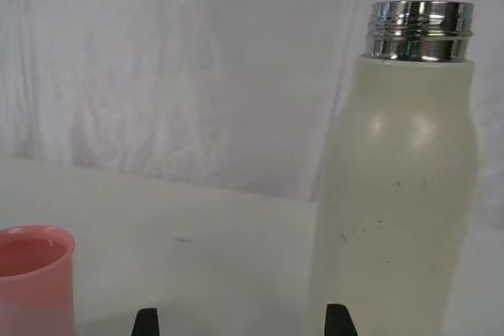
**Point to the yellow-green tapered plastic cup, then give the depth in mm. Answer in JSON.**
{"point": null, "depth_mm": null}

